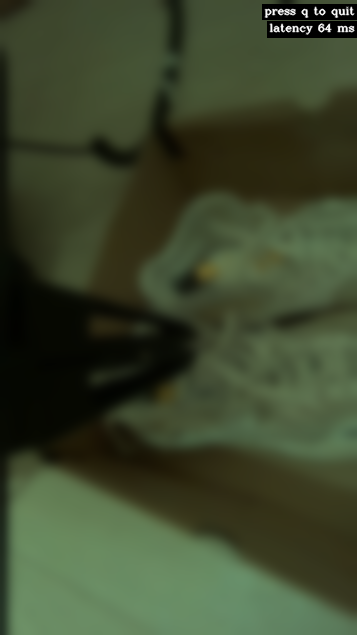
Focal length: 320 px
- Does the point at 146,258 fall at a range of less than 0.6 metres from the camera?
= yes
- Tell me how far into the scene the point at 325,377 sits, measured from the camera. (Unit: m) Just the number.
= 0.229
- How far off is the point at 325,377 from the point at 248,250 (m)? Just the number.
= 0.108
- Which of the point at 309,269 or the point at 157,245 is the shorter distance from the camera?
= point at 309,269
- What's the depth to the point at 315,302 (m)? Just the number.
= 0.232
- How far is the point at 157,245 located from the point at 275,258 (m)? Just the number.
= 0.164
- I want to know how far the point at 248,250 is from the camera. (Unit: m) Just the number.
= 0.242
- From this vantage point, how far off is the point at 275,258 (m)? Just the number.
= 0.237
